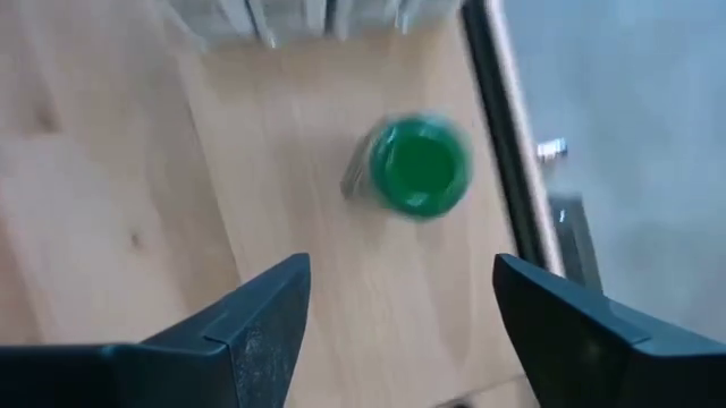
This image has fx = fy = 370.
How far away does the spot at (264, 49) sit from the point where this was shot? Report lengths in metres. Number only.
0.241
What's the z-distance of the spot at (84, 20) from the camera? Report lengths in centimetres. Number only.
26.4
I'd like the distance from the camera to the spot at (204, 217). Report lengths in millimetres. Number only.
284
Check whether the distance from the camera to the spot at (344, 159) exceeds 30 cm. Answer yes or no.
No.
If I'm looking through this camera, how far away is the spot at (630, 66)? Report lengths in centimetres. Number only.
122.2
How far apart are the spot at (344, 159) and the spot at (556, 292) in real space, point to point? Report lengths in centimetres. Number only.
19.2
